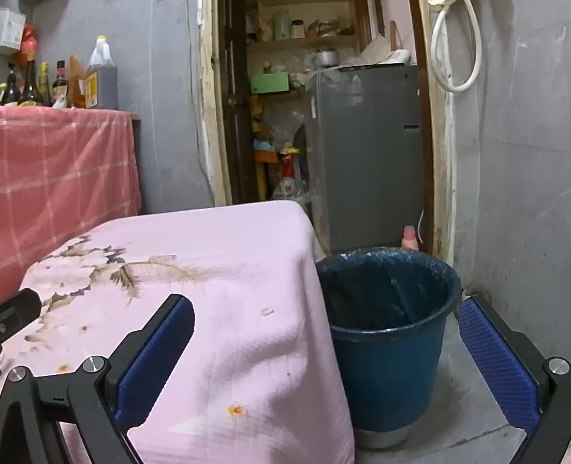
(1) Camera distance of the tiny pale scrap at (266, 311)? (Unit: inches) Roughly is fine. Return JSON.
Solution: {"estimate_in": 12}
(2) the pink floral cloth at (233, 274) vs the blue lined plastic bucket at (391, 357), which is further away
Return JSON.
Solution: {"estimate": "blue lined plastic bucket"}
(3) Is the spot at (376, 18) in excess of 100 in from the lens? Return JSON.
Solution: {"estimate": false}
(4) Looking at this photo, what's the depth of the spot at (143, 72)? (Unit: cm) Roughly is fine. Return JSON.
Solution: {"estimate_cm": 82}
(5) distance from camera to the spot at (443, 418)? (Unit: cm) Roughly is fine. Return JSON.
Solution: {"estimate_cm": 58}
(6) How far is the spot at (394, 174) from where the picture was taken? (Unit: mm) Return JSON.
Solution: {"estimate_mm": 1279}
